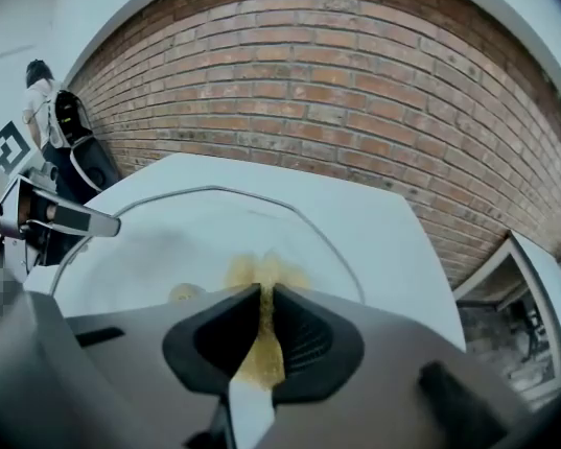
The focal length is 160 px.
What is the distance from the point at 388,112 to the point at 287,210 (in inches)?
17.43

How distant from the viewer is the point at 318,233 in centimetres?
27.5

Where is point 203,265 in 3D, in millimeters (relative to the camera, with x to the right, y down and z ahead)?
(-106, 59, 202)

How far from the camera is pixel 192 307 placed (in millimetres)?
69

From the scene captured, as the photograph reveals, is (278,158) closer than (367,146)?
No

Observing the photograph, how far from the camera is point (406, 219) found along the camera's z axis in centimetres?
33.4

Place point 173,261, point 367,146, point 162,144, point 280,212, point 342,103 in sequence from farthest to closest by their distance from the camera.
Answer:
point 162,144
point 367,146
point 342,103
point 280,212
point 173,261

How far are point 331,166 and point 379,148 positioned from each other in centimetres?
17.3

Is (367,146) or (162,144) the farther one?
(162,144)

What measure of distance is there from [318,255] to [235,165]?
0.368 metres

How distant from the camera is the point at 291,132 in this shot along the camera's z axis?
47.9 centimetres

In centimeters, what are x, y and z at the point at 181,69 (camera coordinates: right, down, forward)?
(-38.8, -61.6, 38.1)

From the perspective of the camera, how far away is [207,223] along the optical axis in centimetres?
26.1

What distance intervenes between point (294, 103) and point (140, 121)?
0.858 meters

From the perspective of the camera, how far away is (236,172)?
0.417 meters

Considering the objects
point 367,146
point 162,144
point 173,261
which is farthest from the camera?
point 162,144

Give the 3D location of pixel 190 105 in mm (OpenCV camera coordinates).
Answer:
(-366, -486, 482)

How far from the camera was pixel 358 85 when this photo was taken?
33.7 cm

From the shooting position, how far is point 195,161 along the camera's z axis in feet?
1.499

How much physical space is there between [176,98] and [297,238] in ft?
2.499

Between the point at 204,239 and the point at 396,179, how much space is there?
0.623 meters

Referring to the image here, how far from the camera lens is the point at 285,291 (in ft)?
0.332

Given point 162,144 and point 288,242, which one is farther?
point 162,144
